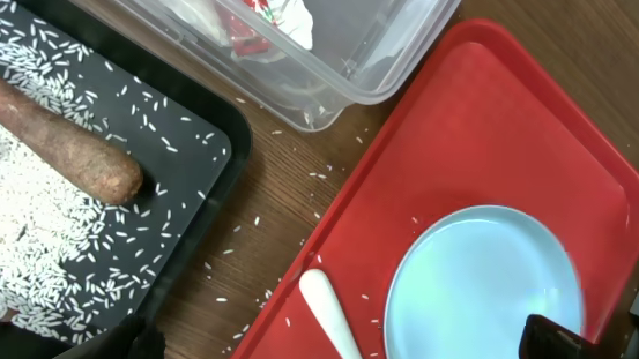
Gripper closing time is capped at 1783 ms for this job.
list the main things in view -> two trays, white grains, brown root-like item, clear plastic bin, light blue dish, white utensil handle
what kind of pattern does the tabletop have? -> It has a brown wood-grain pattern.
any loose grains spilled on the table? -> Yes, some white grains are scattered on the table.
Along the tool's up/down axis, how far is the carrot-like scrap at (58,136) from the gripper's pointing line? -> up by 0.012 m
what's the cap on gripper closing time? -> The gripper closing time is capped at 1783 ms.
